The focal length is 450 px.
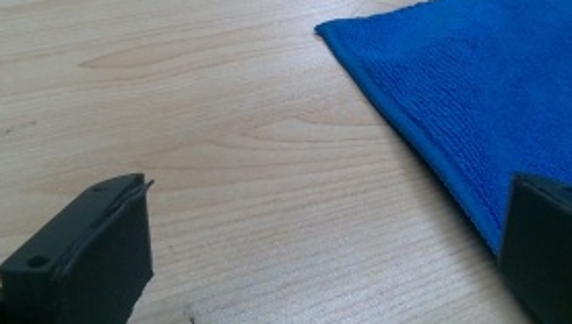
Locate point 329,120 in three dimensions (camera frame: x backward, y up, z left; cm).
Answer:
(-17.8, 1.6, -1.7)

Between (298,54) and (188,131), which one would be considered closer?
(188,131)

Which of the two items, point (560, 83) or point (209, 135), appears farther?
point (560, 83)

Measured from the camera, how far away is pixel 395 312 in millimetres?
135

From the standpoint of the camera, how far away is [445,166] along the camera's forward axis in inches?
6.48

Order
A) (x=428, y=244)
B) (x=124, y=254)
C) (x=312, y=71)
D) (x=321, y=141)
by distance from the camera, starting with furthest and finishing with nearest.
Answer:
(x=312, y=71) → (x=321, y=141) → (x=428, y=244) → (x=124, y=254)

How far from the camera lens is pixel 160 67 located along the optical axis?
18.4 cm

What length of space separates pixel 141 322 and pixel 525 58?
200 millimetres

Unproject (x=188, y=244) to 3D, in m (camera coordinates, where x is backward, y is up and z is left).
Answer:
(-0.139, -0.026, 0.030)

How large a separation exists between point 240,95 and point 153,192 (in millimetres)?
55

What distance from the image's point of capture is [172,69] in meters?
0.18

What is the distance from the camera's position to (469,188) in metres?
0.16

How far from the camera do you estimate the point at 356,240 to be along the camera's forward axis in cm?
14.8

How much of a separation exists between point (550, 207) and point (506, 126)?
115 mm

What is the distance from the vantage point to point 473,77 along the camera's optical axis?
198 mm

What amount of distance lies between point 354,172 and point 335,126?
0.02 m

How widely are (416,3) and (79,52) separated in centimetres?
16.6

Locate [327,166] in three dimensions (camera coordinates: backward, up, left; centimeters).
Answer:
(-16.5, -0.2, -1.5)

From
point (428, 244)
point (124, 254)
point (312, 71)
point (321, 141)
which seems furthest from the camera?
point (312, 71)

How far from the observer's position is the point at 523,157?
7.01 inches

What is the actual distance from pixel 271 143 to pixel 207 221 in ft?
0.13

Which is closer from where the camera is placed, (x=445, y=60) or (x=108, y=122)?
(x=108, y=122)

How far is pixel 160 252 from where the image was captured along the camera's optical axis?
137 mm
